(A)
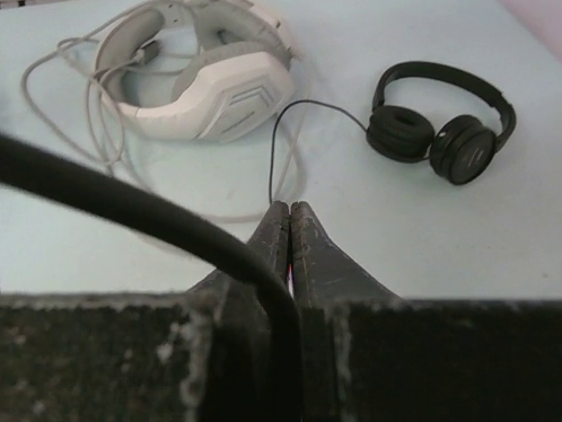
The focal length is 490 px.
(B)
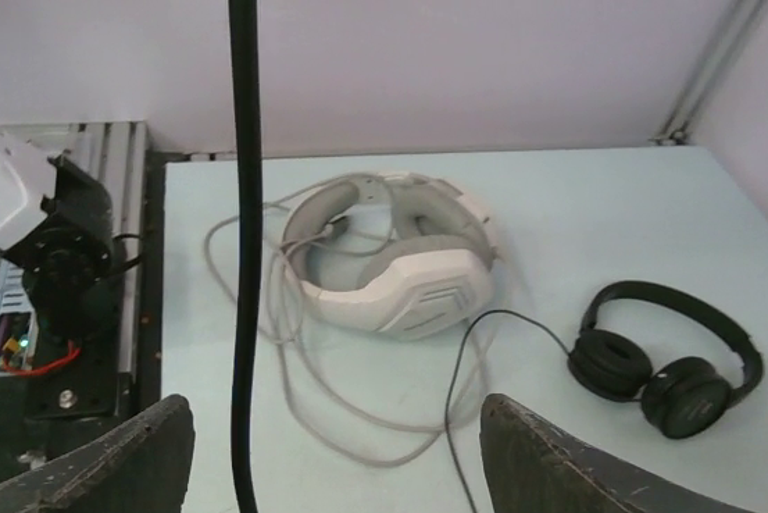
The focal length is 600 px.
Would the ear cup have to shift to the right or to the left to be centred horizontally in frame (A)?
left
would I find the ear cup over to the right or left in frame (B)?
right
